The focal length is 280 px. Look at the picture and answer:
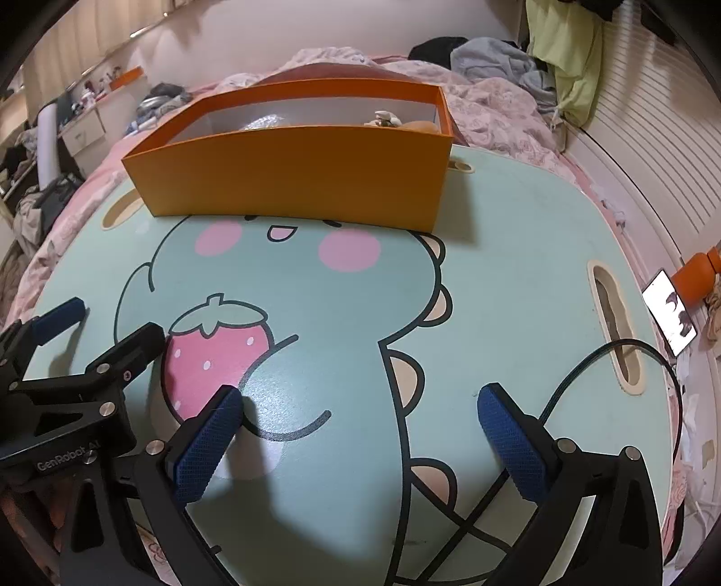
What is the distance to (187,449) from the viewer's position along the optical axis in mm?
62

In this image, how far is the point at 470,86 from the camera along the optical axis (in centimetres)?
57.0

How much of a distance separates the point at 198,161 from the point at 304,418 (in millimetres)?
157

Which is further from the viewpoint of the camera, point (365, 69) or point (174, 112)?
point (174, 112)

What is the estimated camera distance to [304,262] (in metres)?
0.15

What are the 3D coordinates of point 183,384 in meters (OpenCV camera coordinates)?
(-0.086, 0.038, 0.111)

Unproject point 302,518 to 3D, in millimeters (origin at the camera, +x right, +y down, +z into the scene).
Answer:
(-23, 82, 83)

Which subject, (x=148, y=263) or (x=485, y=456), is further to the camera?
(x=148, y=263)

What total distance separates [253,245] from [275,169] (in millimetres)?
48

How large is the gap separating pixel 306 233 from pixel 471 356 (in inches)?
4.53

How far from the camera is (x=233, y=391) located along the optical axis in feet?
0.33

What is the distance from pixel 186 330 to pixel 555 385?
0.19 m

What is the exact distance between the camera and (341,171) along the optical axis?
0.14 meters

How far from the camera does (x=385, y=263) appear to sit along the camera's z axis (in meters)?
0.15

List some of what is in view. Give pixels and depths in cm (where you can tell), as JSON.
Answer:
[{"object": "phone", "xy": [669, 318]}, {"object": "crinkled clear wrapper", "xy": [266, 122]}, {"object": "mint-green lap table", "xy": [518, 271], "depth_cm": 14.9}, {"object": "orange bottle", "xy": [696, 277]}, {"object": "orange open-topped box", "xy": [293, 176], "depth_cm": 14.1}, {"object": "black cable", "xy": [586, 365]}]

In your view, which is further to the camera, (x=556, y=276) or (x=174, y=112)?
(x=174, y=112)

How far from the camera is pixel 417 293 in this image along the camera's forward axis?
139mm

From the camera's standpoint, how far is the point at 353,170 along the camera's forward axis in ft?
0.43
